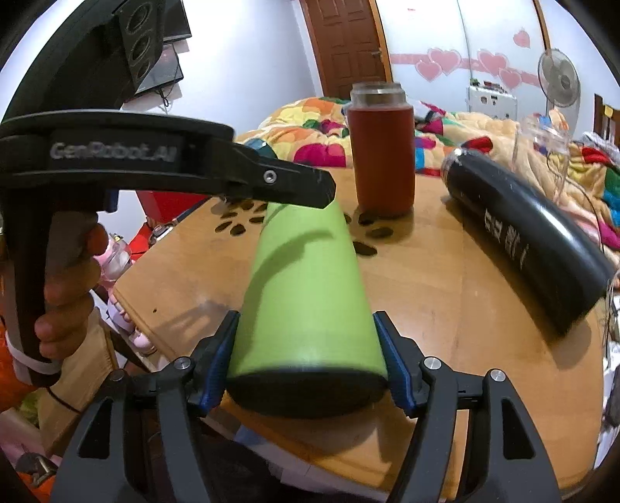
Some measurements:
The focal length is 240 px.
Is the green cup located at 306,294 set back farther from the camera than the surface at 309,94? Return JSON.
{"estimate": false}

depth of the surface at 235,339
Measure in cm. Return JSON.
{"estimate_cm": 9.4}

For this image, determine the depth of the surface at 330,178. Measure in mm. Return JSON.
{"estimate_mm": 110}

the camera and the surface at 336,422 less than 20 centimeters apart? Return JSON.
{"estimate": true}

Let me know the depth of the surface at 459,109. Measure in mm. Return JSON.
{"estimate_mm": 1404}

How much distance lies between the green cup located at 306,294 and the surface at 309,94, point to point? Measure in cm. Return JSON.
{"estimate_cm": 292.5}

